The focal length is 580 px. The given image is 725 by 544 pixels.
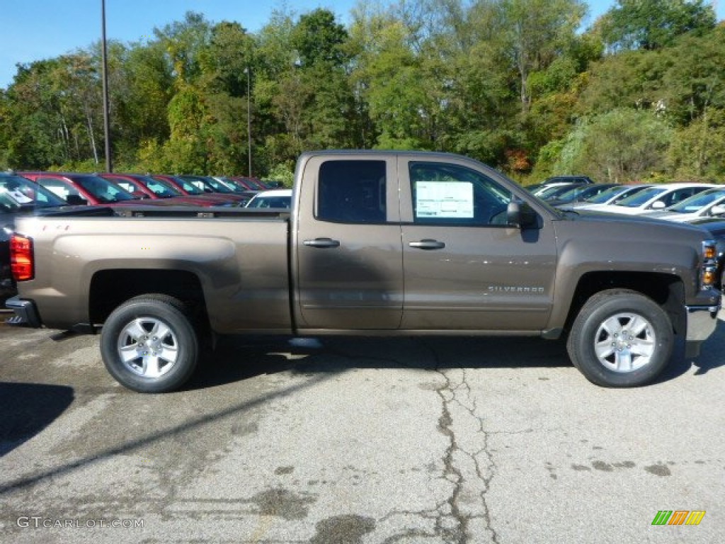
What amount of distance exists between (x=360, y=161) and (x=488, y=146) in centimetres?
4163

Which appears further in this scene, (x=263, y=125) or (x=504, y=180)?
(x=263, y=125)

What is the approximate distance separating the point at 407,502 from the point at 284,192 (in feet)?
27.4

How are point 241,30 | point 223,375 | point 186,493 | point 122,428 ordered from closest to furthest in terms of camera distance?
point 186,493 → point 122,428 → point 223,375 → point 241,30

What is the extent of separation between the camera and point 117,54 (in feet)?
196

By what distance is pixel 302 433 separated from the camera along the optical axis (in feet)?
13.2

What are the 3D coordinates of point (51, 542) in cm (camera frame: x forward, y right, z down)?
(285, -153, 133)

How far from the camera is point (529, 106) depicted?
5031 cm

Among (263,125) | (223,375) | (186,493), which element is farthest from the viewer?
(263,125)

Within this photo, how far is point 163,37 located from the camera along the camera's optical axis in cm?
6303

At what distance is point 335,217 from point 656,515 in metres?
2.94

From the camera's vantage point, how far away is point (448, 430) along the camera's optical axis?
4.06m

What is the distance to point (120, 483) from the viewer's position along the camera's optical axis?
134 inches

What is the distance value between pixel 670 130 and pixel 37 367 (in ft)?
98.6

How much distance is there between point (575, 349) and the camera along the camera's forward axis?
4742 mm

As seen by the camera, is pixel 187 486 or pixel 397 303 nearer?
pixel 187 486

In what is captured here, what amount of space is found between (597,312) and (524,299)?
595 millimetres

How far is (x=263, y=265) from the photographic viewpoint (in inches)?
181

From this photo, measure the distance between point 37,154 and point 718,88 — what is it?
52639mm

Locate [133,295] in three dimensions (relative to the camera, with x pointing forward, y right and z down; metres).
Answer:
(5.02, -1.98, 0.20)

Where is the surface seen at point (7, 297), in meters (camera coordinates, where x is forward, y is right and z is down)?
(6.27, -3.84, 0.28)

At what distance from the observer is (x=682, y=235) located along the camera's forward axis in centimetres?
467
